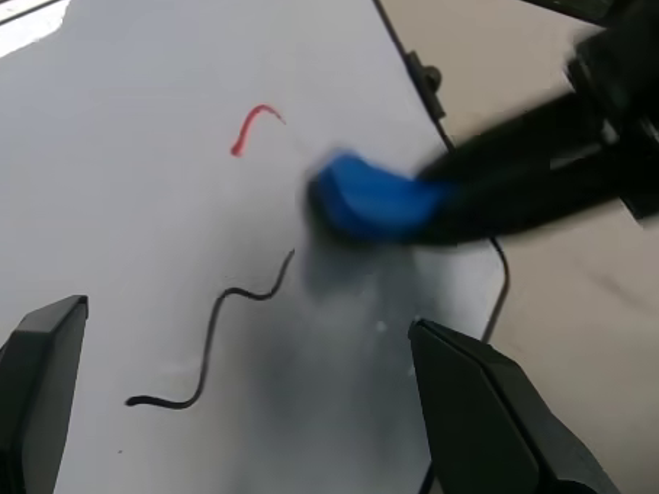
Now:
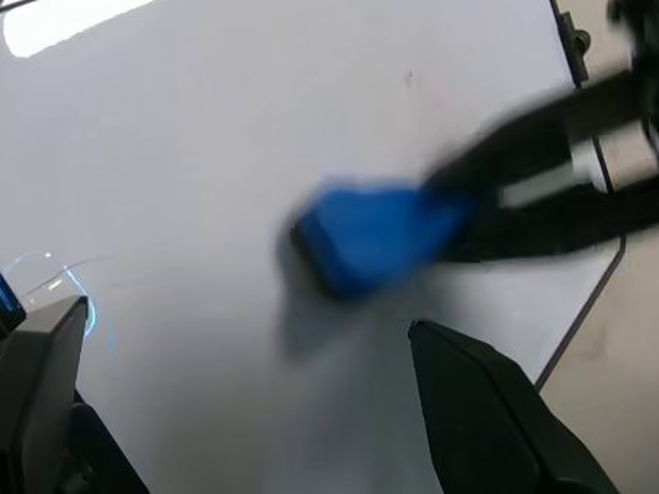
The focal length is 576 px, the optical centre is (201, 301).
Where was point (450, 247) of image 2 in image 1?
moved
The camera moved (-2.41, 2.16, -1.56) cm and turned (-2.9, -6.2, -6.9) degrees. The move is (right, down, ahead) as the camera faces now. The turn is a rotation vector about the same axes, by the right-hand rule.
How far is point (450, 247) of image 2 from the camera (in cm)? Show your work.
Same point in image 1: it moved, so can't triangulate
Depth by eye ≈ 17.9 cm
